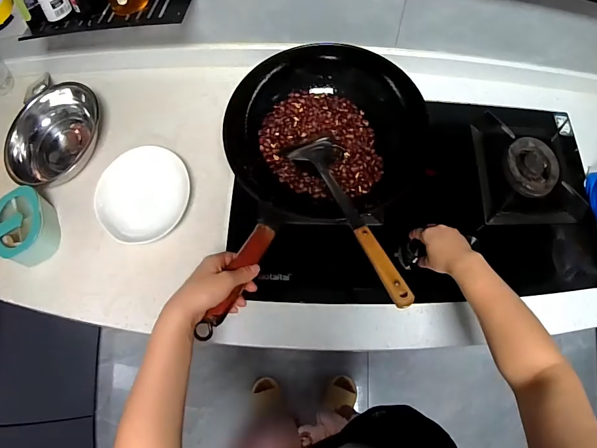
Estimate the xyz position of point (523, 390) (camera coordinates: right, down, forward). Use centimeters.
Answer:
(24.4, 19.7, 37.4)

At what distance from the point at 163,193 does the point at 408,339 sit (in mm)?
501

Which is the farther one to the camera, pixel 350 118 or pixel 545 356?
pixel 350 118

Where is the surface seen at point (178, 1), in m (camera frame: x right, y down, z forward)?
(-0.226, -0.392, 0.627)

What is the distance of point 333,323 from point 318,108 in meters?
0.38

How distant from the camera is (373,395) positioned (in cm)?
139.3

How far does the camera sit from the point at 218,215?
29.21 inches

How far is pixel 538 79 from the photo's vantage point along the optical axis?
82.2 centimetres

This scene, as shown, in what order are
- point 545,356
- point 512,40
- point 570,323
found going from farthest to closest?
point 512,40 > point 570,323 > point 545,356

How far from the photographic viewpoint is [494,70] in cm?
82.6

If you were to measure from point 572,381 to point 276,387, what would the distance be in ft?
3.75

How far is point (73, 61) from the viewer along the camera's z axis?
33.36 inches

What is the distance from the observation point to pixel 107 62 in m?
0.84

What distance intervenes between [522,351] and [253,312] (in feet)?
1.43

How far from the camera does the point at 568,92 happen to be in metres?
0.80

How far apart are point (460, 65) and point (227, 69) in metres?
0.55

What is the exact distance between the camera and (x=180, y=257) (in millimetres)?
711

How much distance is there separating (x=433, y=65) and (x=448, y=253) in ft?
1.63

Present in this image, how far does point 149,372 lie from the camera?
39.6 centimetres

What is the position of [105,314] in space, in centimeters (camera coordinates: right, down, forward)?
(-36.0, 17.8, 68.3)

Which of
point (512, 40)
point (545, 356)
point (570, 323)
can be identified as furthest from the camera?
point (512, 40)
